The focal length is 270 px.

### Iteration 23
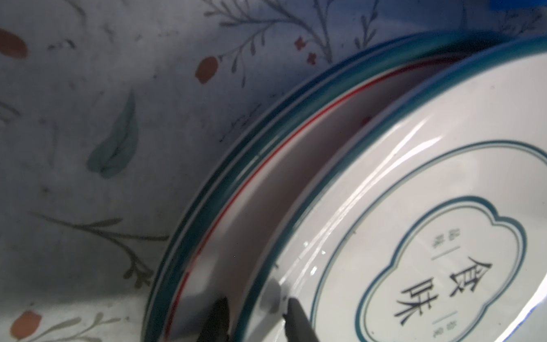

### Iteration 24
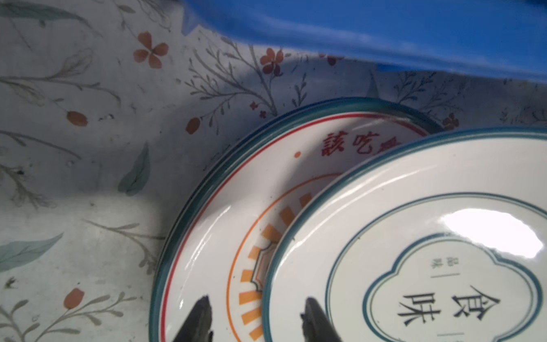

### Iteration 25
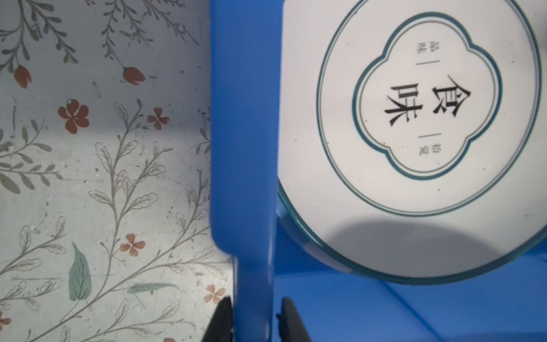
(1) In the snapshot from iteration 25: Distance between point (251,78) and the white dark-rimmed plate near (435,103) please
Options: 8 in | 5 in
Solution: 5 in
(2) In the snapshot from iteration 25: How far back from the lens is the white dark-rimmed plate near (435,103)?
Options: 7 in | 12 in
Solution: 7 in
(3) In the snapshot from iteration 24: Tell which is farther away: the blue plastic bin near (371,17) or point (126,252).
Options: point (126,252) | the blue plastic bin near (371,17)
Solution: point (126,252)
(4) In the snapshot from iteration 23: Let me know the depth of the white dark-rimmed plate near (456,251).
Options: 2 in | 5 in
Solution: 5 in
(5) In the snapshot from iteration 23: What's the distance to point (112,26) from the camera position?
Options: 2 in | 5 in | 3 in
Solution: 3 in
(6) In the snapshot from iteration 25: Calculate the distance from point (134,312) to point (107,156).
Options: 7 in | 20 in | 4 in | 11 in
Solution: 4 in
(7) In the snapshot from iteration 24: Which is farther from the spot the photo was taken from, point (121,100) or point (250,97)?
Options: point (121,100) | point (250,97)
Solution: point (250,97)
